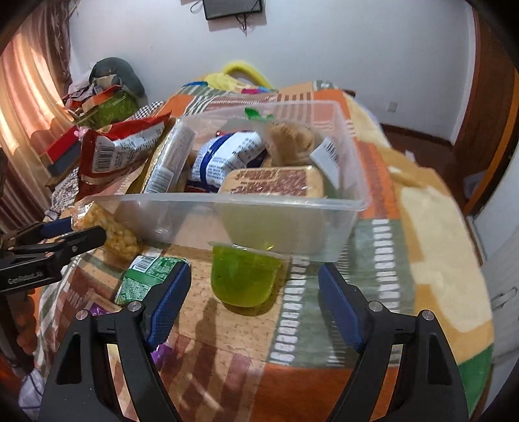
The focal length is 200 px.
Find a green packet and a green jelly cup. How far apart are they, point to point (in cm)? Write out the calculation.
Green packet: at (146, 276), depth ≈ 13.9 cm
Green jelly cup: at (243, 276), depth ≈ 11.9 cm
Difference across the image ≈ 8.0 cm
Depth difference = 13.9 − 11.9 = 2.0 cm
Distance = √(difference across the image² + depth difference²) = √(8.0² + 2.0²) = 8.2 cm
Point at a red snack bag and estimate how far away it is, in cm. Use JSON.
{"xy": [114, 153], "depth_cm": 13.6}
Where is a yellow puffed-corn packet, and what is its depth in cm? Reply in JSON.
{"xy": [110, 234], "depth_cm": 15.4}
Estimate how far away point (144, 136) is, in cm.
16.7
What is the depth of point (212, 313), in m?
0.134
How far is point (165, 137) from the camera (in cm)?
18.3
